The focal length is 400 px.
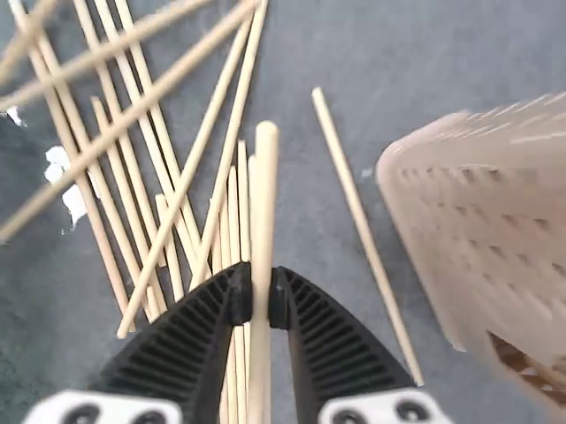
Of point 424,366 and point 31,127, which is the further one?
point 424,366

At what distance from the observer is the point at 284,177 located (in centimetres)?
24.4

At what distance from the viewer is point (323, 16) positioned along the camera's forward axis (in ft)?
0.778

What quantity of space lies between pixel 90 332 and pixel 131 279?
4.0cm

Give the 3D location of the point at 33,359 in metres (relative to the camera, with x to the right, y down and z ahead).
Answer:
(-0.145, 0.091, 0.239)

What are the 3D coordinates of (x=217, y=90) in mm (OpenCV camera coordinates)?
(-35, -67, 232)

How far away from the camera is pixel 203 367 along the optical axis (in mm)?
87

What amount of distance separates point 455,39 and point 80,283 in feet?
0.881

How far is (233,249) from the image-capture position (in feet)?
0.797

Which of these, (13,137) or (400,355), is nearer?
(13,137)

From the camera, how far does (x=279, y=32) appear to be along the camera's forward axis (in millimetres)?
235

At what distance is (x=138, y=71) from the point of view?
22.8cm

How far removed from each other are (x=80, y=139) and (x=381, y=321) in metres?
0.213

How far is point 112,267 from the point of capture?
0.767 feet

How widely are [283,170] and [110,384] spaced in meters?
0.176

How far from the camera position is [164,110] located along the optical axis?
0.233 meters

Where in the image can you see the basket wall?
(481, 221)
